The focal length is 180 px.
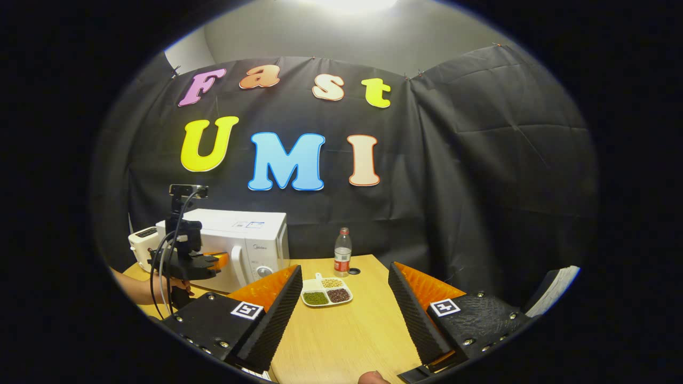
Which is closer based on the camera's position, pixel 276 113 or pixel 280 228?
pixel 280 228

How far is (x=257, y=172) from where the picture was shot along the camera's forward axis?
685 millimetres

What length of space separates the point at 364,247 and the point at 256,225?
0.562 metres

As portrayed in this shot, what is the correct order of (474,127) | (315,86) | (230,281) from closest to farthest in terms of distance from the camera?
1. (230,281)
2. (474,127)
3. (315,86)

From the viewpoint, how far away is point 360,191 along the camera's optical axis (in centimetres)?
82.8

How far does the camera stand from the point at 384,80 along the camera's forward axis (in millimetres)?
878

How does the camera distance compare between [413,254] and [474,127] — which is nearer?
[474,127]

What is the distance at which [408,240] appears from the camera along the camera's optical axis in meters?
0.878

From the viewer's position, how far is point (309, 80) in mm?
740

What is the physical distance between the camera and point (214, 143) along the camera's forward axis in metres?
0.603

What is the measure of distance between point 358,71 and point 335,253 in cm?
118.0

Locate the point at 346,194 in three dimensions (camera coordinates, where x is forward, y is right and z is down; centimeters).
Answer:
(81.1, 1.6, -0.5)

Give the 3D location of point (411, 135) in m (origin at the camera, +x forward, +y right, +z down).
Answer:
(0.885, 0.399, -0.397)

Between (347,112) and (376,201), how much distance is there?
1.818 feet

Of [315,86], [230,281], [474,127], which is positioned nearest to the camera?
[230,281]

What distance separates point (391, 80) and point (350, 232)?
114.5 centimetres

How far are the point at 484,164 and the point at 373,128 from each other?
0.601 metres

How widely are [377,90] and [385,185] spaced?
682 millimetres

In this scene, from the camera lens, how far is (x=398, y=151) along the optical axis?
88.8 centimetres

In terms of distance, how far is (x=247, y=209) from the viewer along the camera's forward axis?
0.677 metres

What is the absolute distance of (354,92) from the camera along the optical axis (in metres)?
0.820

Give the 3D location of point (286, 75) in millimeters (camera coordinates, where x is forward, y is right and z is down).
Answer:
(697, -316, -767)

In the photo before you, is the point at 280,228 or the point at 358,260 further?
the point at 358,260
